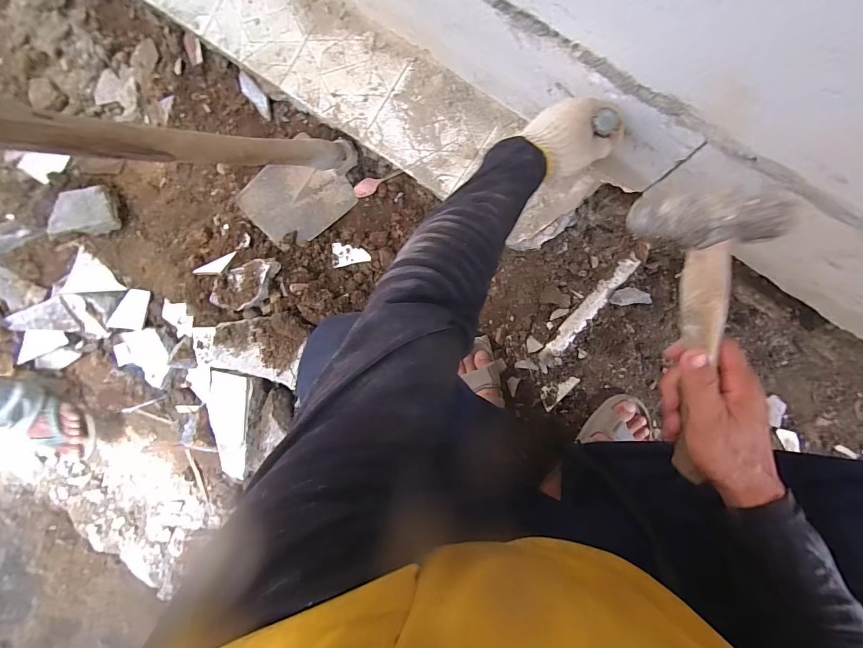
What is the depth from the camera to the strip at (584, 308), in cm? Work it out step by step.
Edges: (635, 255), (541, 361)
True span across the line of sight ≈ 27.1 cm
Span in pixels = sqrt((635 - 541)^2 + (361 - 255)^2) = 142 px
Focal length ≈ 370 px
Distance from the camera = focal length * true span / span in pixels = 370 * 27.1 / 142 = 70.6 cm
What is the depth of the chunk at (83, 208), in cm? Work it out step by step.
Edges: (46, 231), (122, 221)
True span across the line of sight ≈ 17.1 cm
Span in pixels = sqrt((122 - 46)^2 + (231 - 221)^2) = 77 px
Distance from the camera = focal length * true span / span in pixels = 370 * 17.1 / 77 = 82.2 cm
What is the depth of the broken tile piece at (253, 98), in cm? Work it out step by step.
Edges: (238, 74), (272, 116)
True span across the line of sight ≈ 11.4 cm
Span in pixels = sqrt((272 - 238)^2 + (116 - 74)^2) = 54 px
Distance from the camera = focal length * true span / span in pixels = 370 * 11.4 / 54 = 78.1 cm
